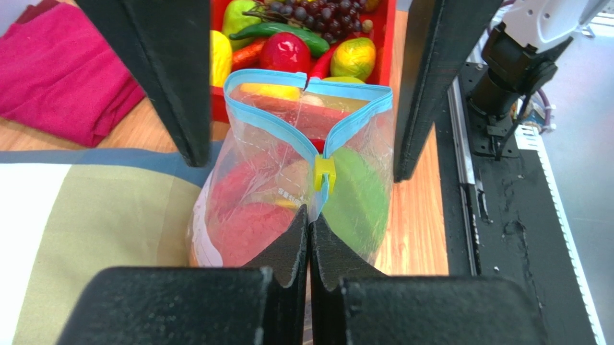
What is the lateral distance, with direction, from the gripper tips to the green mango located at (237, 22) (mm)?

My estimate is 118 millimetres to the left.

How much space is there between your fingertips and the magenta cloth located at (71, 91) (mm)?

About 444 millimetres straight-line.

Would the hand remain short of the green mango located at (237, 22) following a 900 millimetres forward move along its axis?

No.

